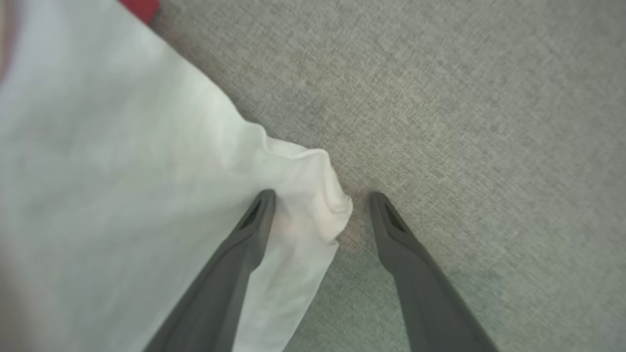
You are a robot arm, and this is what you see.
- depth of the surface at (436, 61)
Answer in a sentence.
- The surface at (436, 61) lies at roughly 9 cm from the camera.
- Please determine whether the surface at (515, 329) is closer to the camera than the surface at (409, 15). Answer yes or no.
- No
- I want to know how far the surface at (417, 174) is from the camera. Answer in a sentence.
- The distance from the camera to the surface at (417, 174) is 9 cm.
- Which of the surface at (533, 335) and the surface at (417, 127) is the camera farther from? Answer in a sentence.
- Of the surface at (533, 335) and the surface at (417, 127), the more distant from the viewpoint is the surface at (533, 335).
